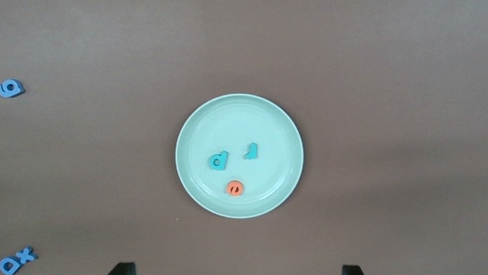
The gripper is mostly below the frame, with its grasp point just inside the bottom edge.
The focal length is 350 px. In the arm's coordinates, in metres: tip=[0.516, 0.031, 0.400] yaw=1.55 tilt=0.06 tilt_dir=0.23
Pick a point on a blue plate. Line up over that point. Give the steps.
Blue plate: at (239, 144)
Where the gripper would land: (252, 140)
Gap right in the image: about -0.020 m
Gap up in the image: about -0.006 m
Image right, in the arm's axes = (cos(yaw), sin(yaw)) = (cos(1.55), sin(1.55)) = (0.021, 1.000)
Image up, in the arm's axes = (-sin(yaw), cos(yaw)) = (-1.000, 0.021)
Move = gap right * image right + gap up * image up = -0.020 * (0.021, 1.000) + (-0.006) * (-1.000, 0.021) = (0.006, -0.020) m
Target = tip + move = (0.516, 0.031) + (0.006, -0.020) = (0.522, 0.011) m
Length of the move = sqrt(0.006^2 + (-0.020)^2) = 0.021 m
Lined up already (within 0.02 m)? 0.021 >= 0.02, so no
